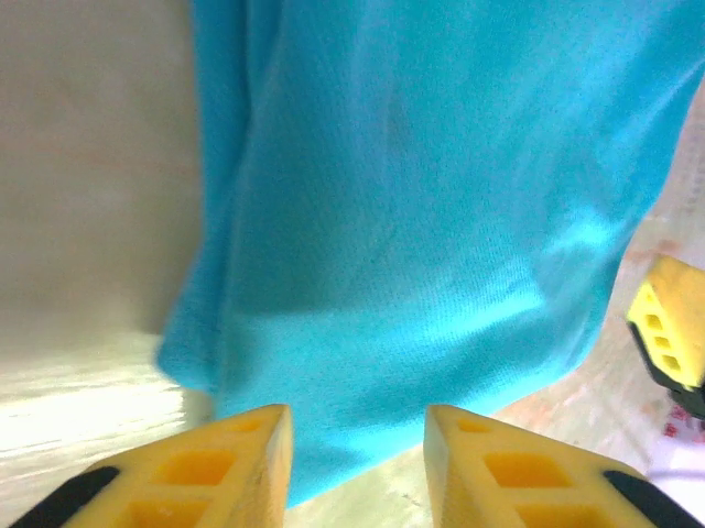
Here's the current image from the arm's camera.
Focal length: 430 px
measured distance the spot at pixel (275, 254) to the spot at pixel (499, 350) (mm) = 113
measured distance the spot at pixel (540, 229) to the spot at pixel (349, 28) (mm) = 113
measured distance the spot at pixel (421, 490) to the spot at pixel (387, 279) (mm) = 146
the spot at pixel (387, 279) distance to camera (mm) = 127
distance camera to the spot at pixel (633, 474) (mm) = 63
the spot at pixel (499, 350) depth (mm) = 178
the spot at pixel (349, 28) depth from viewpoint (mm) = 100
